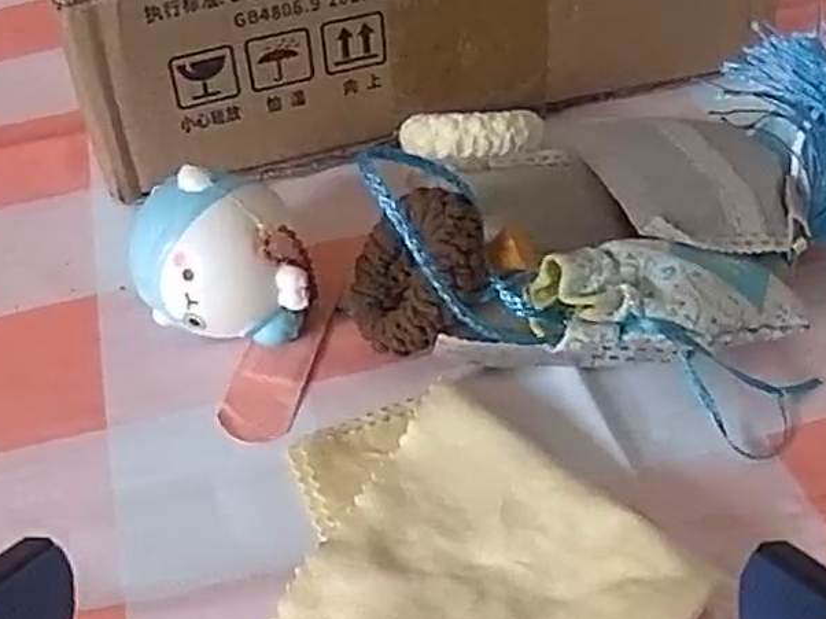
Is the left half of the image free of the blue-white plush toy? no
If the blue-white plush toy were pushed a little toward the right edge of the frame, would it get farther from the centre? no
